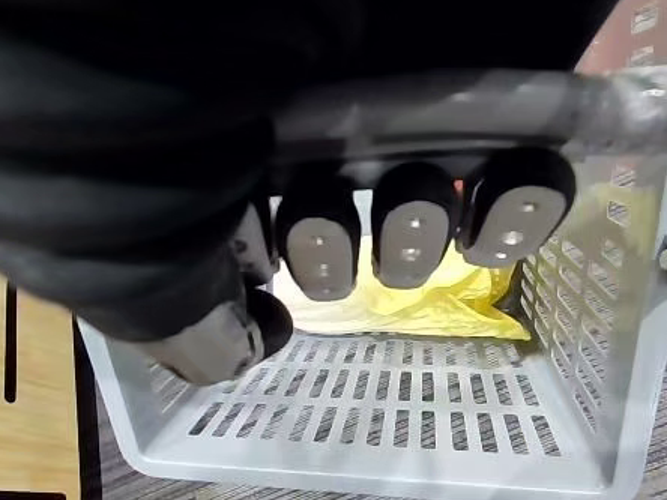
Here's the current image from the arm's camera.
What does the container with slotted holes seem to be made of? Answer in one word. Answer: Plastic
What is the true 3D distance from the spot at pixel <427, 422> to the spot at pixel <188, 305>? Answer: 9.3 inches
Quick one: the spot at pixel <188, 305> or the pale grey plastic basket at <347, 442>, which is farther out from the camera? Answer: the pale grey plastic basket at <347, 442>
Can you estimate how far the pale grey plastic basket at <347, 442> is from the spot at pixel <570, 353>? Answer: 5.4 inches
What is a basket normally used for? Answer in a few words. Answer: Holding or carrying things
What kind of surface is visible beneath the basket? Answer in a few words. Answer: A grey, streaky-patterned surface
